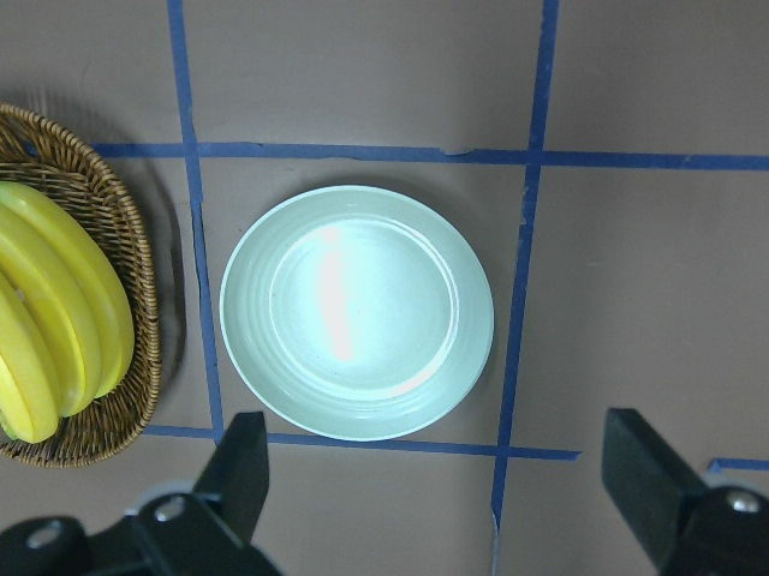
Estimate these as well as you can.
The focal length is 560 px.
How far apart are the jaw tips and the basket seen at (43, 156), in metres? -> 0.370 m, roughly.
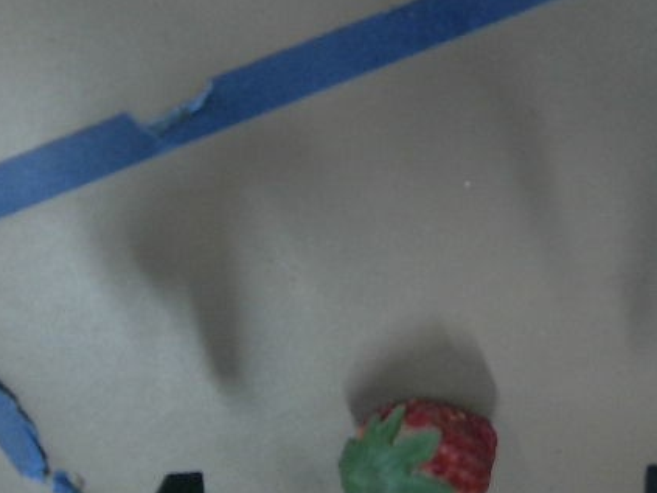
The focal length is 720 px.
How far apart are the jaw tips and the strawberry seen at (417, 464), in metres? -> 0.016 m, roughly.
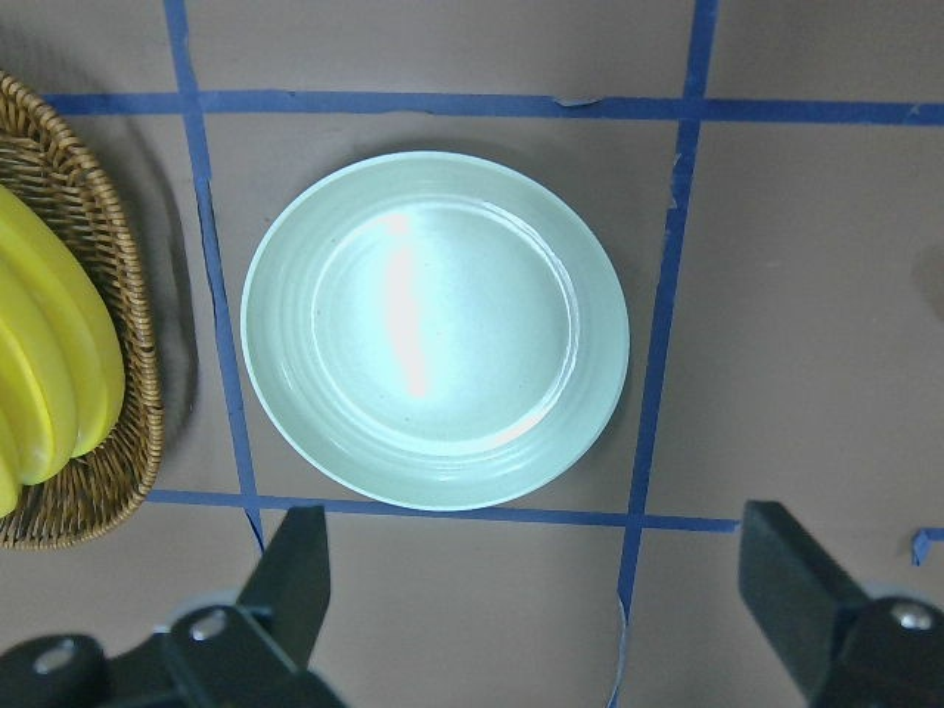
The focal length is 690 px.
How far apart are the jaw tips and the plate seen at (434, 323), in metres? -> 0.214 m, roughly.
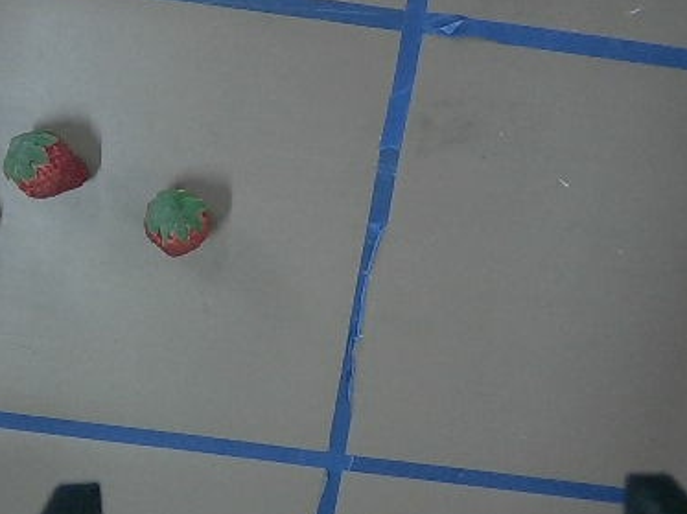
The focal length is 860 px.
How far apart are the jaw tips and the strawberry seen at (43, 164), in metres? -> 0.271 m, roughly.
